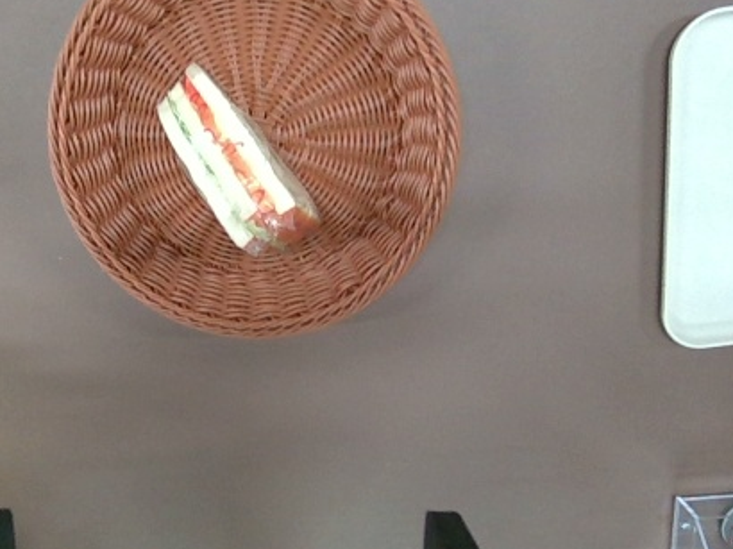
**Question:** Compared with the jaws, is the basket at (379,74) on the left or the right?
**Answer:** right

**Question:** Current distance from fingertips to the sandwich at (235,160)?
**Answer:** 32.8 centimeters

**Question:** What forward advance puts the fingertips level with the basket at (379,74)?
**Answer:** 38.1 centimeters

